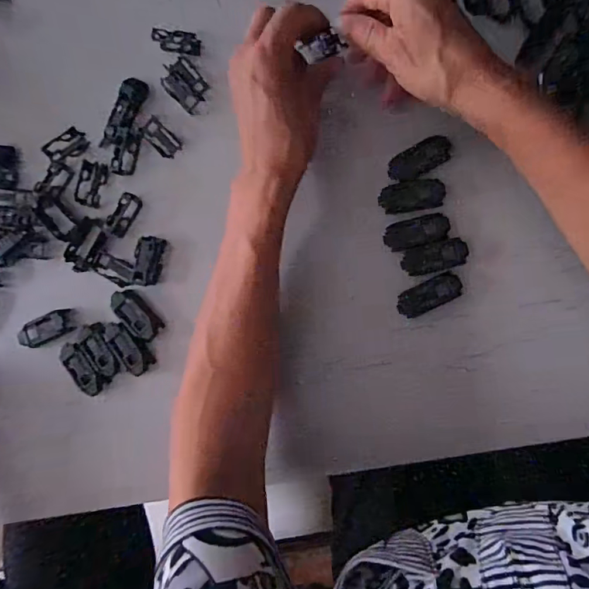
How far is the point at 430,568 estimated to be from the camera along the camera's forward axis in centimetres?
25.7

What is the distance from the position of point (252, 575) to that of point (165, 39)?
40.8 centimetres

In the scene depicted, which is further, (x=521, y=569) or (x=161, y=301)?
(x=161, y=301)

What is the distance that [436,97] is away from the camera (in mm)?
277

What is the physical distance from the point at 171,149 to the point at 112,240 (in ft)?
0.311

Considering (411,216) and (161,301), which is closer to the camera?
(411,216)

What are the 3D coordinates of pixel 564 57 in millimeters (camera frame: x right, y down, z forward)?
(203, -179, 325)

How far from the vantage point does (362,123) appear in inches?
13.83

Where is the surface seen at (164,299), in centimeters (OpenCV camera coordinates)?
(-11.0, 0.2, 40.7)

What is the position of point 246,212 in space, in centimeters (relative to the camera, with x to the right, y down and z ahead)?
(-3.4, -6.0, 33.3)

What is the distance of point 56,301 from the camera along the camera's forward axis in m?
0.428

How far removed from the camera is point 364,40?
0.987 ft

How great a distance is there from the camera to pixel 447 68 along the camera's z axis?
266 mm

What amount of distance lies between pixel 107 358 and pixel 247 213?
18.6cm

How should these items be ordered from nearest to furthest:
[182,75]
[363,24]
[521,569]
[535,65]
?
[521,569] → [363,24] → [535,65] → [182,75]

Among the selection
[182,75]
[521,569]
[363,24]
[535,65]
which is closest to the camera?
[521,569]

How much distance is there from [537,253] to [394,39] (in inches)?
7.28

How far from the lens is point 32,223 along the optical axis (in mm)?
426

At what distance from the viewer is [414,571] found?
10.05 inches

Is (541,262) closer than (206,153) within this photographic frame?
Yes

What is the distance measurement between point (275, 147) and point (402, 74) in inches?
3.80

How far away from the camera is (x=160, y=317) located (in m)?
0.404

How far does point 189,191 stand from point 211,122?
0.205 ft
